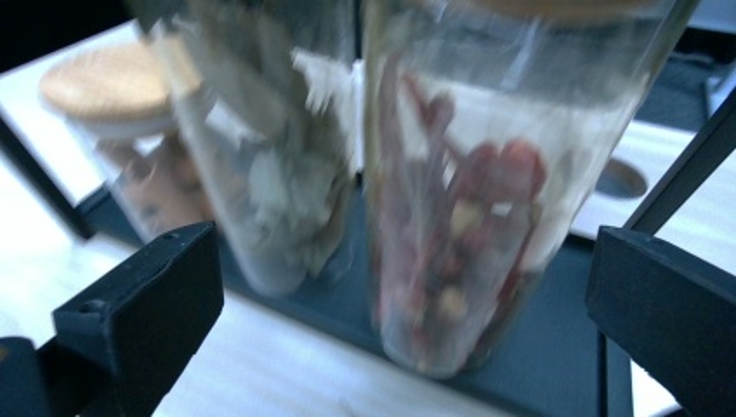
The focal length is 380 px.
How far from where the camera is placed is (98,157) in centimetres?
15.9

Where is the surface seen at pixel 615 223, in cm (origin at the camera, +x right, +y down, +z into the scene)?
(15.8, 1.0, 23.9)

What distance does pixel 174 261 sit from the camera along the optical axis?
0.227 ft

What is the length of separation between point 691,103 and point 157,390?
2.02 metres

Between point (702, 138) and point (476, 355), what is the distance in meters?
0.12

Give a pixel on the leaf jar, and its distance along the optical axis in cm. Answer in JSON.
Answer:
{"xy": [273, 148], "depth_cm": 12.7}

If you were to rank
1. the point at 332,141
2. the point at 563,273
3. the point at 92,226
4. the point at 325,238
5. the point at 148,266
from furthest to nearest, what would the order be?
the point at 92,226 > the point at 563,273 > the point at 325,238 > the point at 332,141 > the point at 148,266

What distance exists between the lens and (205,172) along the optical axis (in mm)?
144

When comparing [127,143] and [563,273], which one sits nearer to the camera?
[127,143]

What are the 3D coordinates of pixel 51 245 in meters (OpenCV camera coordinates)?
(-0.192, 0.023, 0.227)

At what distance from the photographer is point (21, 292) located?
0.20 meters

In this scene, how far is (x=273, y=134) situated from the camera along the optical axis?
0.405 feet

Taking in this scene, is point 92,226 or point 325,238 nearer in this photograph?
point 325,238

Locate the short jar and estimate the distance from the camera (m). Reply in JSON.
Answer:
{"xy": [122, 131], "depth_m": 0.144}

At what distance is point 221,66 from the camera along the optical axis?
0.10m

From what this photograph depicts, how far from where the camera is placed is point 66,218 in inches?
8.33

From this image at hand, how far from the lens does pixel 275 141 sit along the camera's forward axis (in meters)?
0.13

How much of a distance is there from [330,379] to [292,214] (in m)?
0.08

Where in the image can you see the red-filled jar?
(467, 200)

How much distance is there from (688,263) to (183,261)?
3.68 inches
